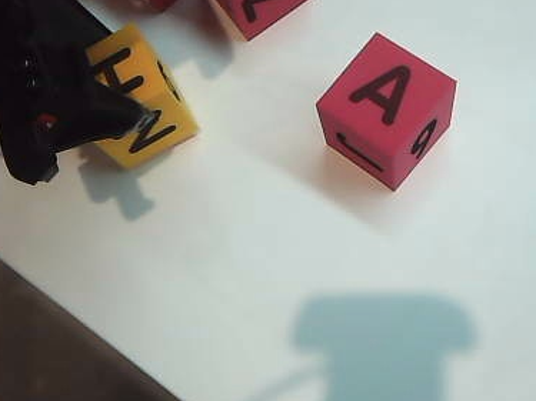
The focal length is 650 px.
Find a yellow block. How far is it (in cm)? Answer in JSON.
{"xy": [123, 59], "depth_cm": 35.2}
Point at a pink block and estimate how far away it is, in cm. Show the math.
Location: (386, 109)
Opposite edges: (347, 158), (425, 63)
Size in the image = sqrt((425 - 347)**2 + (158 - 63)**2) = 123 px
Real size ~ 6.6 cm
Distance = focal length * real size / size in the image = 650 * 6.6 / 123 = 34.9 cm
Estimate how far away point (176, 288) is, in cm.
36.8
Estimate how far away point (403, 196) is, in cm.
36.1
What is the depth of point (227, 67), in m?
0.404
